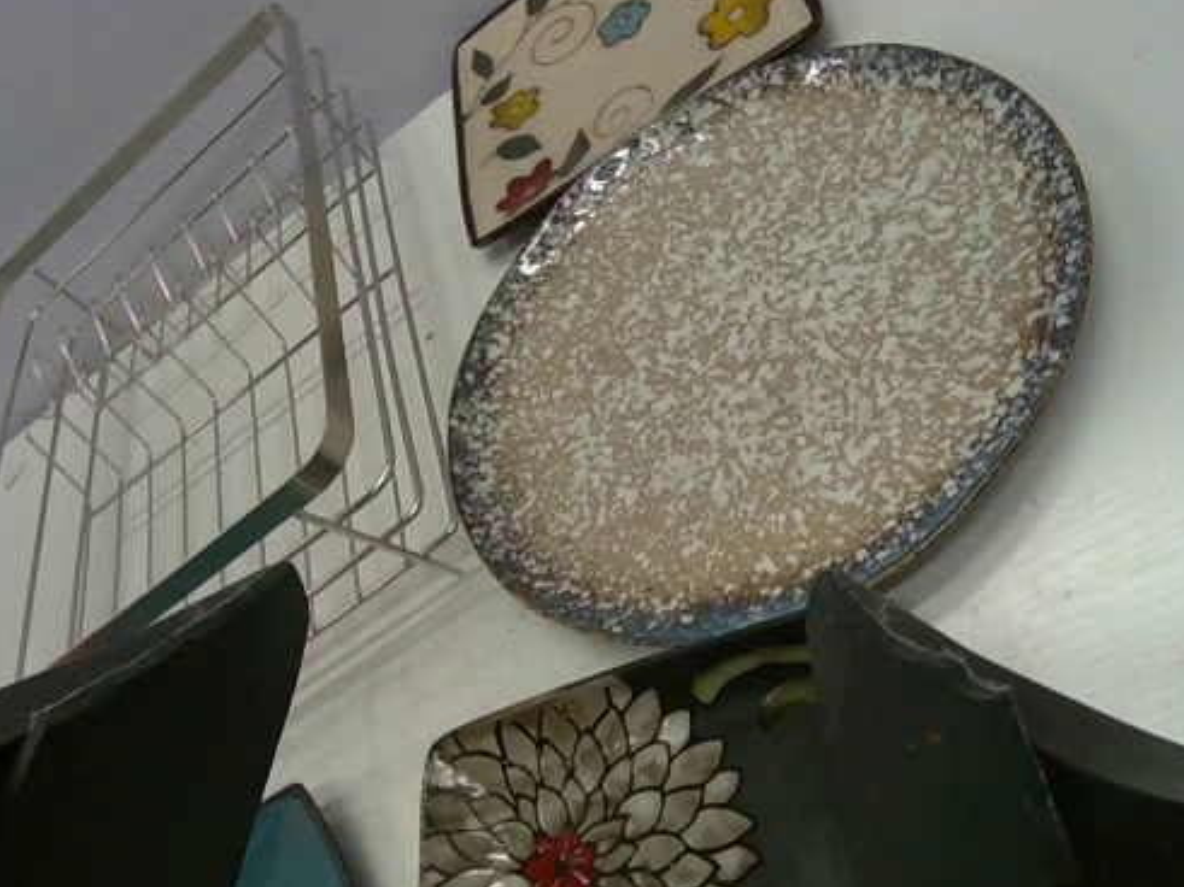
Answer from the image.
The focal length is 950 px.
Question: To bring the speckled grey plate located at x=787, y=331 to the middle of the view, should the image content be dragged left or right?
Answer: Left.

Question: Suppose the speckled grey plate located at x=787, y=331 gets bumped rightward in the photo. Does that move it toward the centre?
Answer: No.

